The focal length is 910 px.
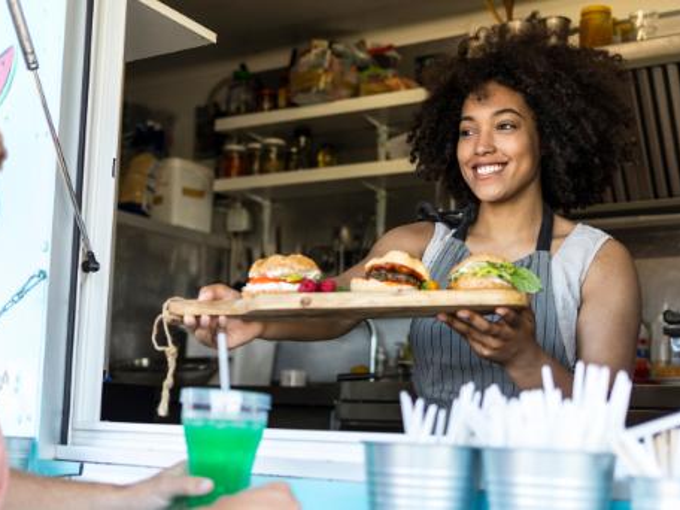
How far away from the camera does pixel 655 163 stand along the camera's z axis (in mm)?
3777

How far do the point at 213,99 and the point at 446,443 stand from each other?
461 centimetres

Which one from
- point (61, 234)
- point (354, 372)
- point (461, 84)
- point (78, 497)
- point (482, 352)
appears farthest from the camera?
point (354, 372)

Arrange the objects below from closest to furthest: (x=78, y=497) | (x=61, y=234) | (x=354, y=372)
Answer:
(x=78, y=497) → (x=61, y=234) → (x=354, y=372)

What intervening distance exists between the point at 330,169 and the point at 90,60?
2582mm

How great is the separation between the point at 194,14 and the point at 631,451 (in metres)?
4.12

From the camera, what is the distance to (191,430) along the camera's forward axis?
1.06 metres

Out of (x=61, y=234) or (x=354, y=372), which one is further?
(x=354, y=372)

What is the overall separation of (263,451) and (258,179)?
3.26m

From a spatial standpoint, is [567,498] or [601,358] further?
[601,358]

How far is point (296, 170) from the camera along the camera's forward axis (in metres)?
4.67

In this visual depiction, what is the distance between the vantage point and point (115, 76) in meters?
1.97

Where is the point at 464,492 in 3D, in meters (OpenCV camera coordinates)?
(0.13, 0.25, 0.96)

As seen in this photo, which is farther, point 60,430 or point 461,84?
point 461,84

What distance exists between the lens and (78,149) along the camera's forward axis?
188cm

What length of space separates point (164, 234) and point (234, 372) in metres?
0.80

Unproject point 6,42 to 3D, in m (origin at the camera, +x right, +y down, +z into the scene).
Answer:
(-0.74, -0.47, 2.00)

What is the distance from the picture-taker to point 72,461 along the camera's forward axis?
1.72m

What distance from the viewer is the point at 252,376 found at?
15.0ft

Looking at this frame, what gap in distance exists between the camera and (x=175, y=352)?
1.51 meters

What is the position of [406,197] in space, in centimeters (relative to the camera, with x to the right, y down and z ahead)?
(34, -30, 470)

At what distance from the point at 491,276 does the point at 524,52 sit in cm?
76

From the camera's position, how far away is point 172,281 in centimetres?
472
